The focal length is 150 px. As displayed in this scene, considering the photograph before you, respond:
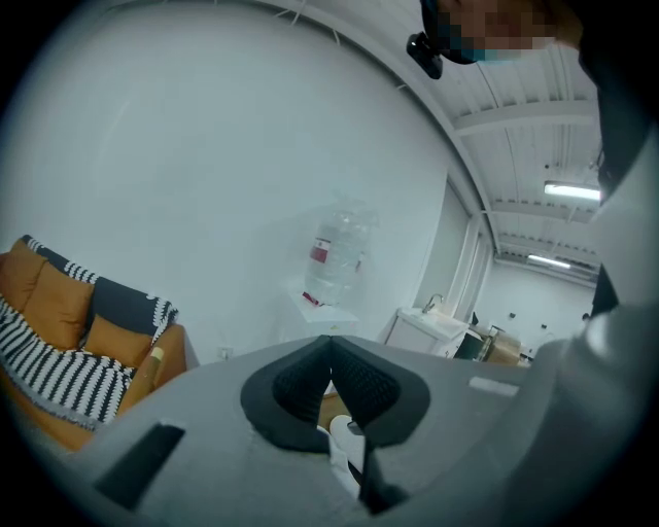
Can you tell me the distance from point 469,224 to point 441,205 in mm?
1727

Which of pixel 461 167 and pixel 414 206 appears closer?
pixel 414 206

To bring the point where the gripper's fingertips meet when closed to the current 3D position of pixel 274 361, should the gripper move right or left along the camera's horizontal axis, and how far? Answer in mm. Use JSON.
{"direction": "left", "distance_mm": 39}

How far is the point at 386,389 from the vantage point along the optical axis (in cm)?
6.1

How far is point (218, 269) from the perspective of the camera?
656mm

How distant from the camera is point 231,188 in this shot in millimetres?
610

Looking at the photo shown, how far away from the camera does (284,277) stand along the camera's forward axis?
81.3 centimetres

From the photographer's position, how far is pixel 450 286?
2.320 meters

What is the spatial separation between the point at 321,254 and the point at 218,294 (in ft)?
1.830

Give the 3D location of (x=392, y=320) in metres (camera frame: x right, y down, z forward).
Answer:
(0.590, 0.559, 1.356)

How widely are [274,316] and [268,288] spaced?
0.175 metres

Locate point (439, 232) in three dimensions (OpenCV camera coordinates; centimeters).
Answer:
(138.9, -37.4, 173.2)

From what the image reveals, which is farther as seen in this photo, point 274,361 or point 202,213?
point 202,213

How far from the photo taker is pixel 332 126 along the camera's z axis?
741 mm

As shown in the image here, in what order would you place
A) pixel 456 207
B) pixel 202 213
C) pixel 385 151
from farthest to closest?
pixel 456 207, pixel 385 151, pixel 202 213

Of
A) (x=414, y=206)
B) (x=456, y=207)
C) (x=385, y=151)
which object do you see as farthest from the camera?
(x=456, y=207)

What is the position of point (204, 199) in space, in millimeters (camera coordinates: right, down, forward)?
(-569, -282, 565)

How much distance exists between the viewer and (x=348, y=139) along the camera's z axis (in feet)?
2.635

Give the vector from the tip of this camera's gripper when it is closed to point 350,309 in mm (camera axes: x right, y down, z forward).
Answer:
(137, 285, 953)

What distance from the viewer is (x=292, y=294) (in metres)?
0.771

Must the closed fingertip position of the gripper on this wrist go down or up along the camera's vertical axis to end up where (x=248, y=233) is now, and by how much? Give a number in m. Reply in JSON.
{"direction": "up", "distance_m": 0.189}

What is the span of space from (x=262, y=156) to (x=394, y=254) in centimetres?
109.3

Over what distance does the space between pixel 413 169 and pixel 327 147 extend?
31.51 inches

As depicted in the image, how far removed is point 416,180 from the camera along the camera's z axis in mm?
1147

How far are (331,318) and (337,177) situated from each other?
752 mm

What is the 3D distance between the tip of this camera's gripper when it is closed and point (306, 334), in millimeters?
543

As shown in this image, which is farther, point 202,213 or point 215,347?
point 215,347
